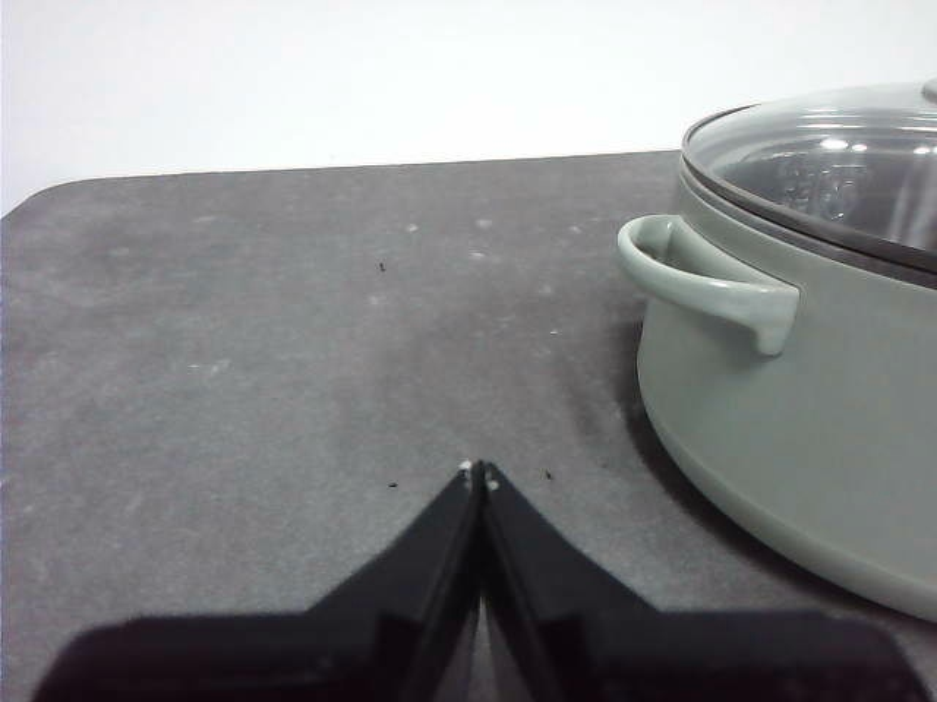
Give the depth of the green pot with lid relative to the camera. roughly 0.213 m
